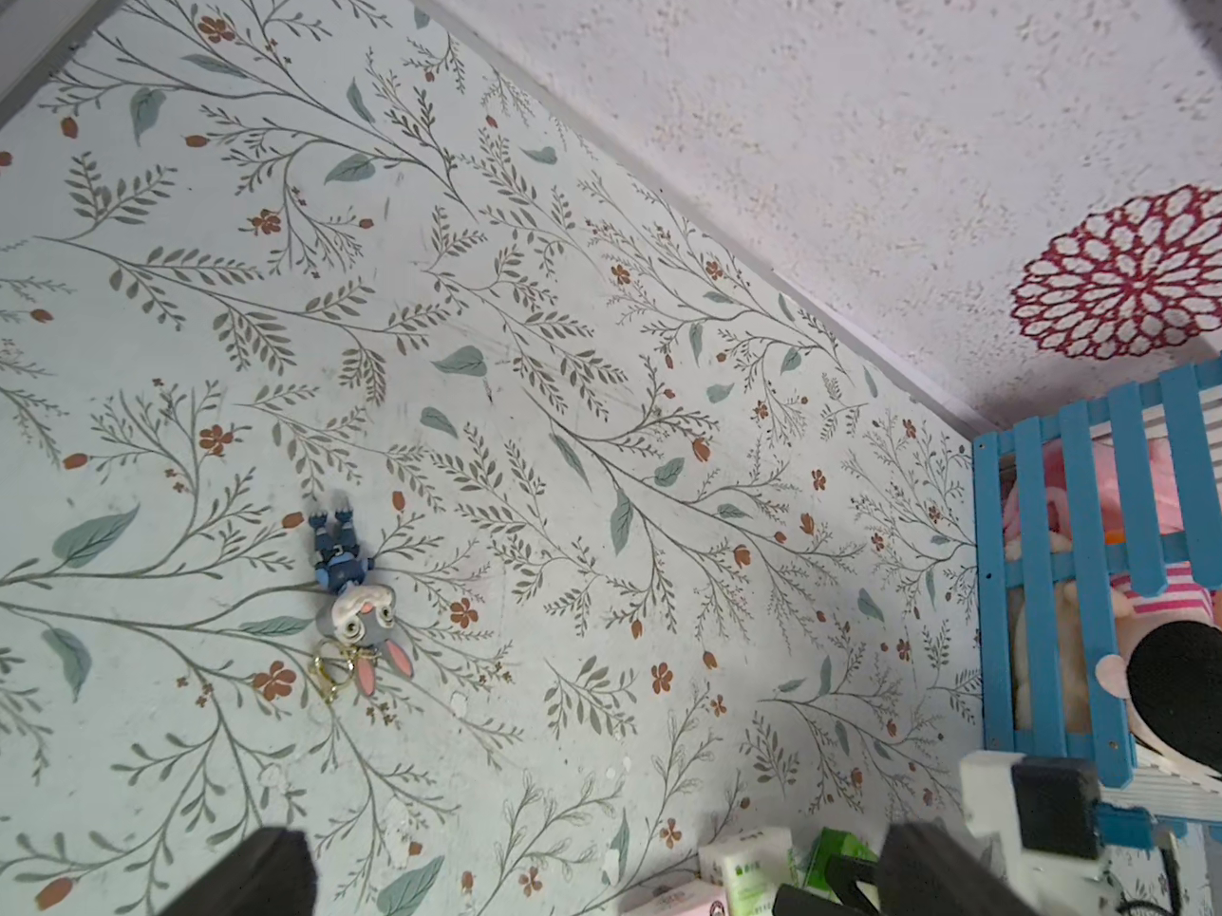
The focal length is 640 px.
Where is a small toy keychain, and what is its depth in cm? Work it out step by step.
Pixel: (344, 568)
Edges: (349, 507), (356, 682)
Size in the image = √((356 − 349)² + (682 − 507)²) = 175 px
Physical size ≈ 7.8 cm
Depth = focal length × physical size / size in the image = 640 × 7.8 / 175 = 28.5 cm
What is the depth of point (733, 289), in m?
0.512
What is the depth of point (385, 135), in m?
0.382
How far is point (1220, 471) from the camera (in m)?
0.491
